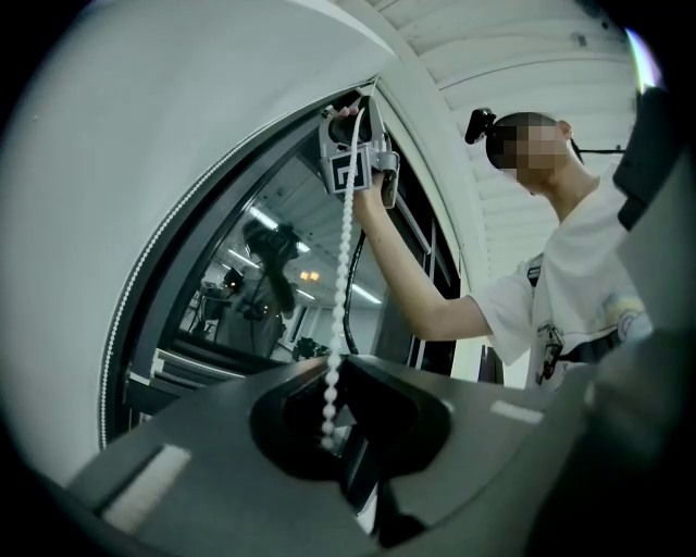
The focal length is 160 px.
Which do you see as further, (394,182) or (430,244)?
(430,244)

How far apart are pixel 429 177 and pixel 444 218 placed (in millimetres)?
335

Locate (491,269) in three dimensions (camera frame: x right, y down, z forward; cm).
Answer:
(215.1, -13.2, 194.1)

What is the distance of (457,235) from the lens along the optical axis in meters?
1.359

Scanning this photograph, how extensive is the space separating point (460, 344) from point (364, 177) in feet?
5.229

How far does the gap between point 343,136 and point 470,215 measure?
1600mm

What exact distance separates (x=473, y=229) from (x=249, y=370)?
1.936 m

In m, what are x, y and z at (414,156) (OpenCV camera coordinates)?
(0.410, -0.716, 0.786)

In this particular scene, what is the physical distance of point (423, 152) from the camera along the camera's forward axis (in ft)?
2.789

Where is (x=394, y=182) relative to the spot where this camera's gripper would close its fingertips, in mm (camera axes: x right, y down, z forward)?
(75, -214, 135)

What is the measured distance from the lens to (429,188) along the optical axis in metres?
0.881

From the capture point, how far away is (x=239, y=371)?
0.764ft

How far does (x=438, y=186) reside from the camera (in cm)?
102.4

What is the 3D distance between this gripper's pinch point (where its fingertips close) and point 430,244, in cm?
83.4

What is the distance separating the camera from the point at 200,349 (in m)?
0.197

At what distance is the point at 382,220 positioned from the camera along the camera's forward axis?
25.1cm

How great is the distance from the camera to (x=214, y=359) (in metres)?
0.208

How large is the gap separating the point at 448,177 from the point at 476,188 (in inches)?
16.37

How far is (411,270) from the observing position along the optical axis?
0.878 feet

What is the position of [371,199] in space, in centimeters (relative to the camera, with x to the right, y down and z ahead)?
(4.2, -12.3, 24.0)

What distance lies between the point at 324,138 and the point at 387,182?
122 millimetres

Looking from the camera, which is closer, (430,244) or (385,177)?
(385,177)
